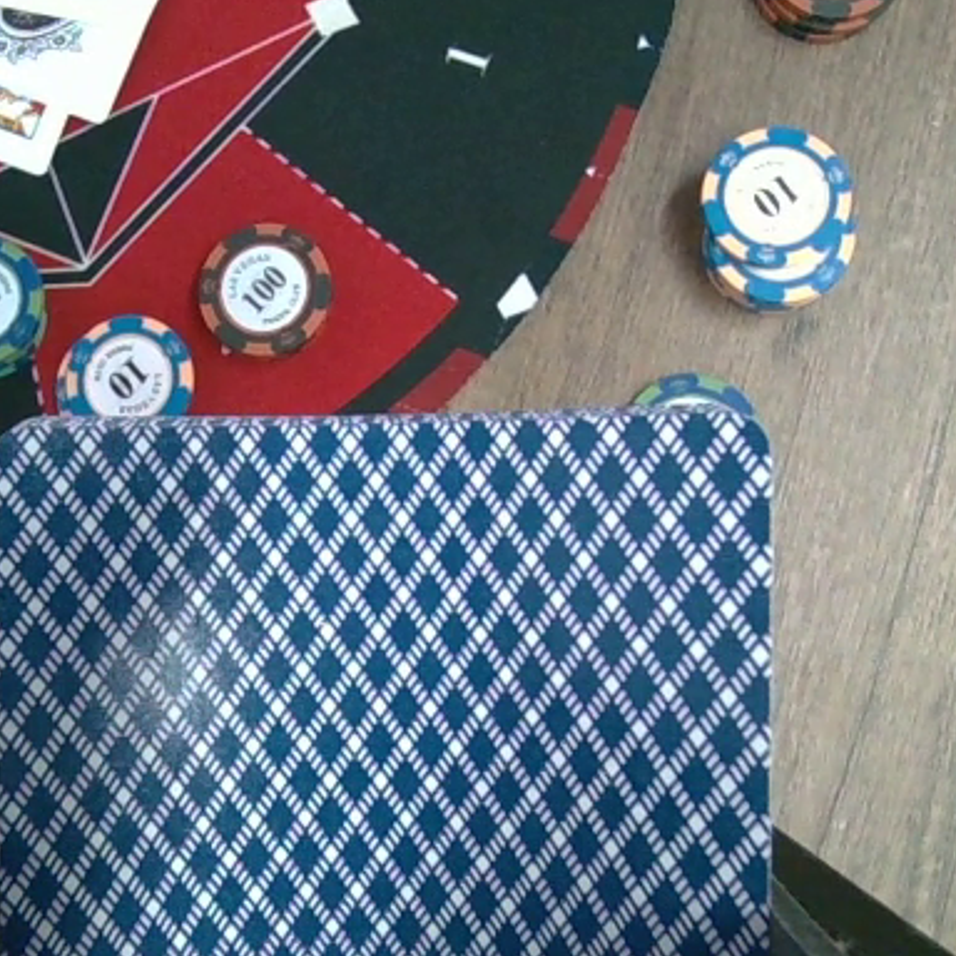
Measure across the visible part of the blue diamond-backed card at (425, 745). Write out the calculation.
True span ≈ 5.8 cm
Edges: (1, 750), (768, 742)
Span in the image = √((768 − 1)² + (750 − 742)²) = 767 px
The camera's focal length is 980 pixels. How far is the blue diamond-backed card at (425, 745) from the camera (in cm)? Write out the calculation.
Distance from the camera = focal length × true span / span in the image = 980 × 5.8 / 767 = 7.4 cm
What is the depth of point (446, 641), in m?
0.073
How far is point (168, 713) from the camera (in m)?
0.075
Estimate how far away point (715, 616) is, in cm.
7.1
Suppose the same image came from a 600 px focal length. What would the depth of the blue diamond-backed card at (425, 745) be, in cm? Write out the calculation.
Distance from the camera = focal length × true span / span in the image = 600 × 5.8 / 767 = 4.5 cm
